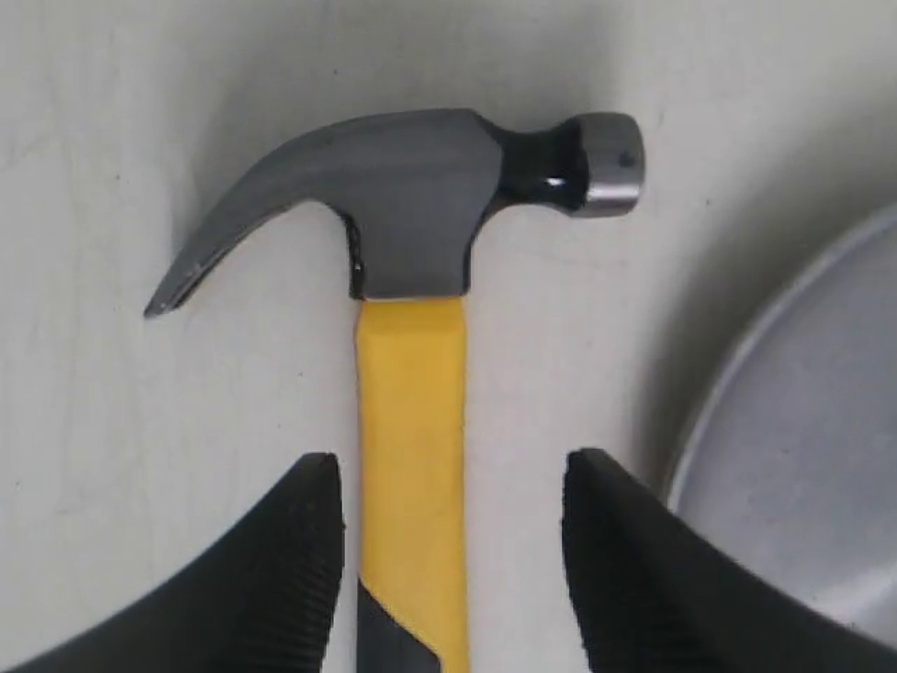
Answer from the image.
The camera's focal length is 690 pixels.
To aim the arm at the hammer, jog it 0.3 inches to the left and 1.9 inches up.
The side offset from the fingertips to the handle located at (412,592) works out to 0.3 inches to the left.
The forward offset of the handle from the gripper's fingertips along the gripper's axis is 1.0 inches.
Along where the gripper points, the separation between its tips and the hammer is 1.5 inches.
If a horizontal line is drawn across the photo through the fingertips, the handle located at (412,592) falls below it.
